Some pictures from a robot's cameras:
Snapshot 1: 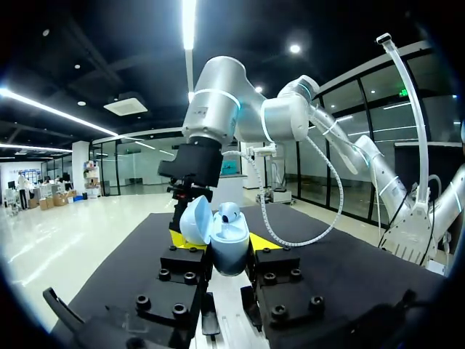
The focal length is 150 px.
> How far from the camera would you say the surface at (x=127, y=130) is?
Approx. 4.5 m.
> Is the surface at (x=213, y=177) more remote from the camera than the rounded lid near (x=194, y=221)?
Yes.
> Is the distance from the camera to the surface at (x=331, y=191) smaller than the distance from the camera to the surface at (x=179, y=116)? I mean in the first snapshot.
Yes.
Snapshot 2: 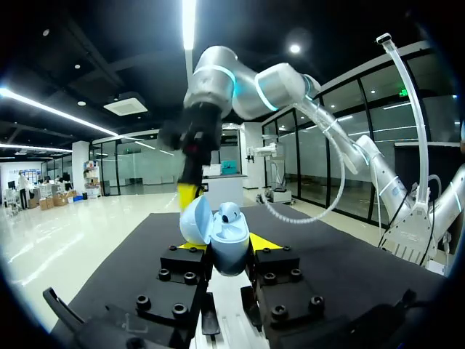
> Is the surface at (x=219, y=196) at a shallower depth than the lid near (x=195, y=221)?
No.
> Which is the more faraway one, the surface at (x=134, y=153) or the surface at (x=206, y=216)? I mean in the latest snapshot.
The surface at (x=134, y=153).
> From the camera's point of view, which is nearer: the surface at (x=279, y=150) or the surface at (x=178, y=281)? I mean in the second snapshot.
The surface at (x=178, y=281).
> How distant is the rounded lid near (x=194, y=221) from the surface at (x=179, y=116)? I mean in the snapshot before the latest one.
Approx. 5.0 m.
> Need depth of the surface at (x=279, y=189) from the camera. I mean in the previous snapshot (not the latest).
Approx. 3.3 m.
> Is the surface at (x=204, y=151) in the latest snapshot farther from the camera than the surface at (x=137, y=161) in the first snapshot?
No.
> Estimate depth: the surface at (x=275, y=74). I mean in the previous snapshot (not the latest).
Approx. 2.6 m.
